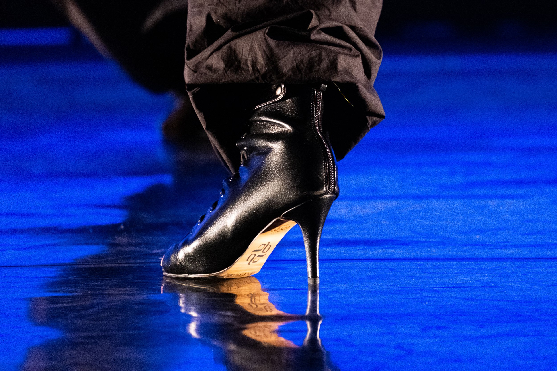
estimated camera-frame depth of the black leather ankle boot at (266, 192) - 93.9 centimetres
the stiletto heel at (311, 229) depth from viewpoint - 93.3 centimetres
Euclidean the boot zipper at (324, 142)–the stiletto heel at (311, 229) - 9.1 centimetres
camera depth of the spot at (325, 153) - 94.4 centimetres
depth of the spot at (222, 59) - 93.9 centimetres
